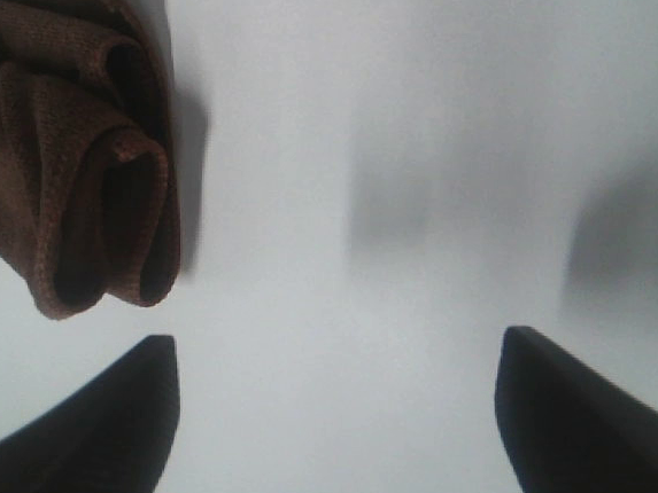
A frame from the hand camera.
Let me know the depth of the point at (80, 156). A rough figure will do.
Answer: 6 in
Is the point at (277, 396) located more distant from the camera compared to the point at (524, 304)?
Answer: Yes
Along the viewing direction, how far away is the point at (624, 482)? A rough figure will do.
Answer: 3 in
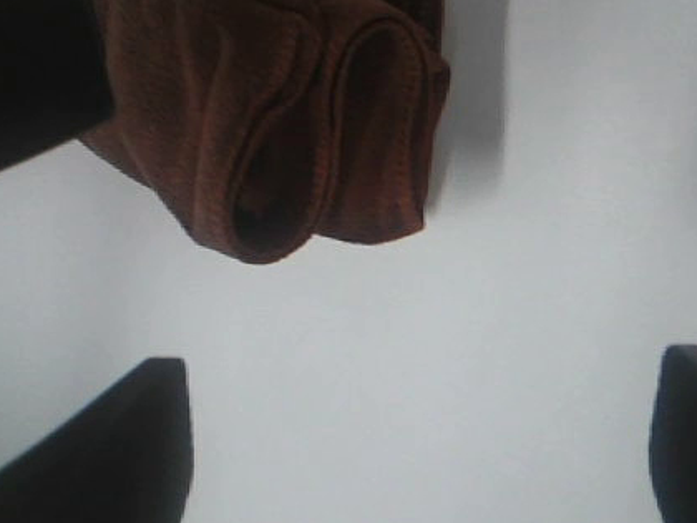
Let me know the depth of the point at (457, 50). A rough figure will do.
Answer: 10 in
Is the point at (145, 372) located more distant from the camera compared to the point at (599, 500)?
Answer: No
Along the viewing direction, how far away is the point at (641, 307)? A rough figure will do.
Answer: 10 in
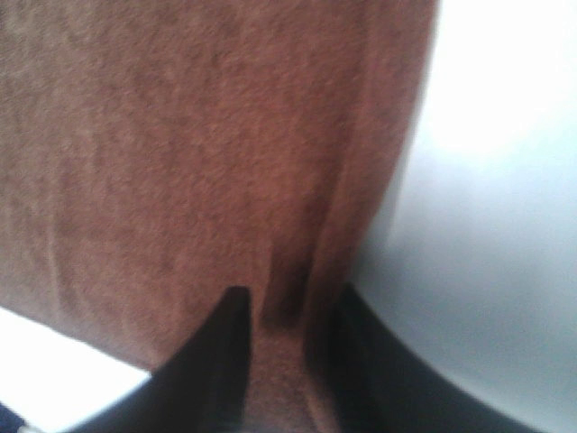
Let me know the depth of the point at (136, 44). A rough figure will do.
Answer: 5 in
Is the point at (275, 270) located more distant from the camera compared to the point at (499, 373)?
Answer: Yes
Along the viewing direction, how far away is the point at (211, 176)? A rough figure will do.
Answer: 5 in
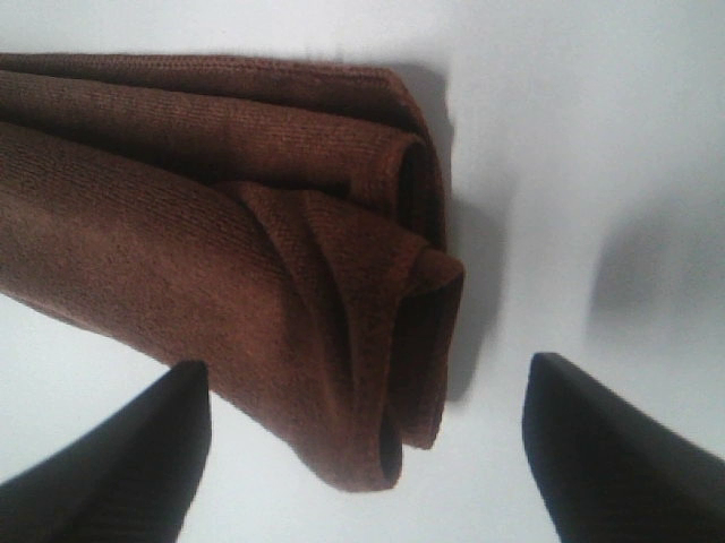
Let me know the depth of the point at (133, 181). A rough figure will do.
Answer: 6 in
Is the point at (450, 439) located more distant from the camera compared to the point at (178, 272)?
Answer: Yes
Along the viewing direction, how far away is the point at (186, 226)? A rough figure will do.
Answer: 6 in
